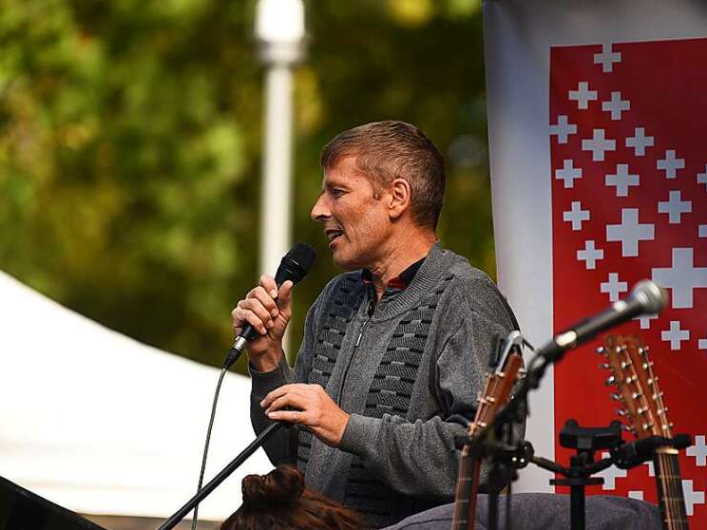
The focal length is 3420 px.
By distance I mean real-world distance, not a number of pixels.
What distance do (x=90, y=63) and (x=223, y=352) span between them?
2.54m

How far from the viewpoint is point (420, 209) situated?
7.18 metres

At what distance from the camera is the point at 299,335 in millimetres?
22220

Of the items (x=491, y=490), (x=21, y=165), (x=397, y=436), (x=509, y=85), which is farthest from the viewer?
(x=21, y=165)

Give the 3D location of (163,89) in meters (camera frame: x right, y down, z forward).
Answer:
(-1.16, -1.08, 20.98)

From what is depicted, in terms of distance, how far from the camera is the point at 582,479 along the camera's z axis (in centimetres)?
537

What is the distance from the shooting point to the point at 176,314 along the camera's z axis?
70.3 feet

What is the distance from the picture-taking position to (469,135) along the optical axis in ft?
70.8

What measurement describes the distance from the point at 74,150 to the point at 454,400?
47.6 ft

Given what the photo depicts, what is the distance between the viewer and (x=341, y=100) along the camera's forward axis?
21759mm

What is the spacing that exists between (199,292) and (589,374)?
517 inches

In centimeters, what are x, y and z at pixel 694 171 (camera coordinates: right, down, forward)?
(76, -21, 767)

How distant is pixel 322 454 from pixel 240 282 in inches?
554

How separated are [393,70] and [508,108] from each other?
13.9 metres

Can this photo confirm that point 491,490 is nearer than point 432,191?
Yes

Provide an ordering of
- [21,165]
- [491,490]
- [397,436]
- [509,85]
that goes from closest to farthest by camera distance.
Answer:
[491,490] < [397,436] < [509,85] < [21,165]

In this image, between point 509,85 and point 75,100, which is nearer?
point 509,85

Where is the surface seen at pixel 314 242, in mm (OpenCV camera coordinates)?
(-244, -138, 21201)

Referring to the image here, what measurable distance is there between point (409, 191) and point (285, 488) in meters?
1.13

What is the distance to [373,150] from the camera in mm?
7140

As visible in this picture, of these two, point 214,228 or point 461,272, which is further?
point 214,228

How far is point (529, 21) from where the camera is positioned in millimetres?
7930

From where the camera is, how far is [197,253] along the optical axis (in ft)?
68.3
